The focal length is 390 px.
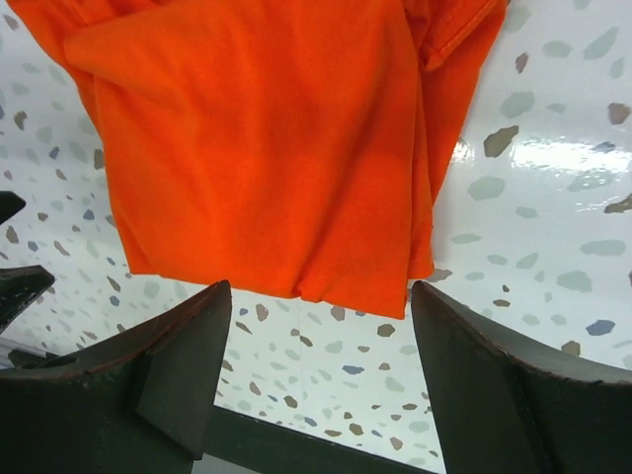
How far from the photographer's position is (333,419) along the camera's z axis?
39.0 cm

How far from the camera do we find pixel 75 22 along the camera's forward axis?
0.724ft

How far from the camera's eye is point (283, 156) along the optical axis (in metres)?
0.202

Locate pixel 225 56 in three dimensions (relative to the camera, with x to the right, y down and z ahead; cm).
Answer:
(-4.7, -8.9, 18.4)

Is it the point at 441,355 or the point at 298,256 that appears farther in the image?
the point at 298,256

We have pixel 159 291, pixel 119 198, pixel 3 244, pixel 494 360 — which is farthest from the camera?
pixel 3 244

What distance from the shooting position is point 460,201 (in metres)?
0.230

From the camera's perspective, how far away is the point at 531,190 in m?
0.213

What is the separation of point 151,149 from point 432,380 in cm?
20.4

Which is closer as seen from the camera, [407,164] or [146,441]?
[146,441]

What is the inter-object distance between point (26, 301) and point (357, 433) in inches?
12.29

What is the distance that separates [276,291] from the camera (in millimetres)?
255

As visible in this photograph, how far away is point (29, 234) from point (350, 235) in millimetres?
351

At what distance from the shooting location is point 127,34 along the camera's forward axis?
19.7cm

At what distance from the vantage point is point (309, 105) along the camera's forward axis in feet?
0.600

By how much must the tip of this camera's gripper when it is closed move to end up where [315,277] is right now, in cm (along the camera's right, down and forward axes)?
(-0.4, 0.4, 9.8)

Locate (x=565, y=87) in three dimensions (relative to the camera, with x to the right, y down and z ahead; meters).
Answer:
(0.115, -0.074, 0.183)

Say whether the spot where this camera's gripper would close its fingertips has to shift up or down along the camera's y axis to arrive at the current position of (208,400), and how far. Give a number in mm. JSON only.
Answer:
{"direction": "down", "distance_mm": 31}

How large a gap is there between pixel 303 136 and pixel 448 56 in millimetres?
78

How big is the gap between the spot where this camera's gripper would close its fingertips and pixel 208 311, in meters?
0.046

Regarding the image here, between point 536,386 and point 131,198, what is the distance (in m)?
0.251

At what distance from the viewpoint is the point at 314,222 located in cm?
21.8

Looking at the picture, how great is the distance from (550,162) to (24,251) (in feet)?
1.590

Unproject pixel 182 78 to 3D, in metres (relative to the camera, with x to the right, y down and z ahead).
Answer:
(-0.071, -0.082, 0.192)

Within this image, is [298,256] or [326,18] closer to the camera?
[326,18]

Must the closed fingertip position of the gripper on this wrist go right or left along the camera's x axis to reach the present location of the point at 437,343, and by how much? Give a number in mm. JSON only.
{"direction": "right", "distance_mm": 35}

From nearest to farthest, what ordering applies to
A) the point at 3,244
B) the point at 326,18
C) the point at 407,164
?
the point at 326,18, the point at 407,164, the point at 3,244
